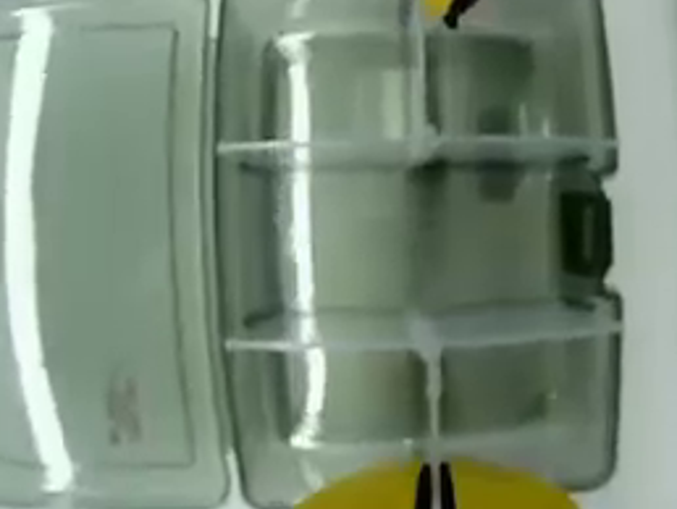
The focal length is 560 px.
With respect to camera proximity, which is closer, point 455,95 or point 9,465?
point 9,465

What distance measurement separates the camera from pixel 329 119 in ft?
0.65

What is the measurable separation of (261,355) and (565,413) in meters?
0.12

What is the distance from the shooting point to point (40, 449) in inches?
6.27

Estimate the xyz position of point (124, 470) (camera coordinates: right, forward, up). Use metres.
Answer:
(-0.072, 0.163, -0.070)

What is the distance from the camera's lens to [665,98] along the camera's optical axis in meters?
0.19

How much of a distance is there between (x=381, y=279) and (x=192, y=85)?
0.09 metres

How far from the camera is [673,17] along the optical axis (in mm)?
188

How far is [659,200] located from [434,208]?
0.09 m

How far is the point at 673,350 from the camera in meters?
0.20

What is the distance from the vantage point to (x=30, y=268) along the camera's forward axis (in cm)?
15.9

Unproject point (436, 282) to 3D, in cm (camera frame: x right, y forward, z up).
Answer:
(3.5, 19.7, -1.0)

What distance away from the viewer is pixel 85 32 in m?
0.16

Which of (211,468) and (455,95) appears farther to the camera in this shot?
(455,95)

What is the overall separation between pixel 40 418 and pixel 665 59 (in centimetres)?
26.9

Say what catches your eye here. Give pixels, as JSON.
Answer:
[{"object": "open clear box", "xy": [421, 242]}]

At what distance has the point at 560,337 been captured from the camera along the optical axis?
0.14m

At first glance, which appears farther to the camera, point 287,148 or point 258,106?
point 258,106
